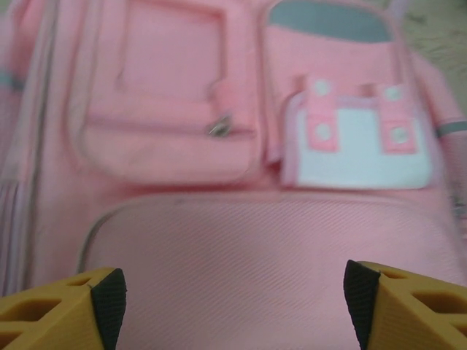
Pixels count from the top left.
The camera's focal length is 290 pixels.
Query: If this photo were flipped left to right, would the pink buckle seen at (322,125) appear to the left or right of the grey reflective strip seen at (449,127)?
1) left
2) right
Result: 2) right
Query: Reading across the image the way English is read, which one comes later, the pink buckle or the grey reflective strip?
1) the pink buckle
2) the grey reflective strip
Result: 2) the grey reflective strip
